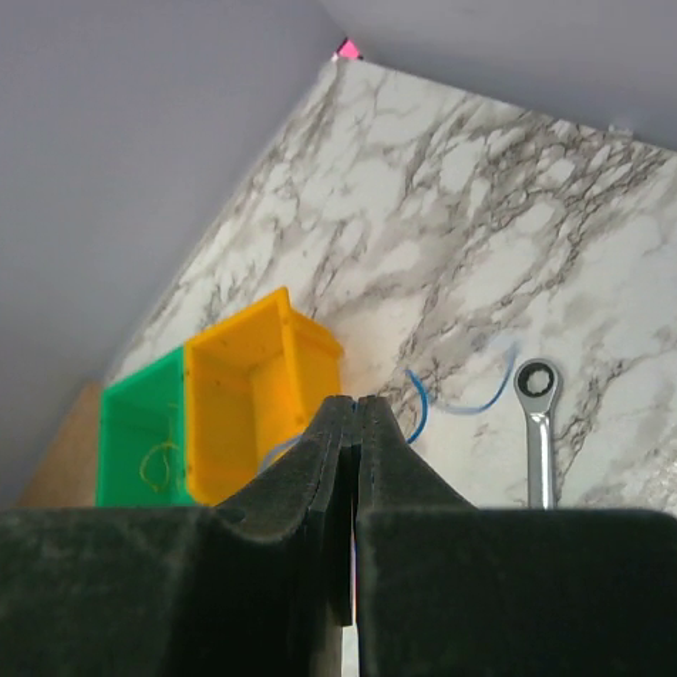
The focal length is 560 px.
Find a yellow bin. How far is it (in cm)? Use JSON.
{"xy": [260, 370], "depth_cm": 55.1}
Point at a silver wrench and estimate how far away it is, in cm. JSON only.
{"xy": [536, 381], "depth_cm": 40.0}
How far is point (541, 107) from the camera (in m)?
0.50
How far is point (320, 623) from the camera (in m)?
0.06
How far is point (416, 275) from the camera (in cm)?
49.7
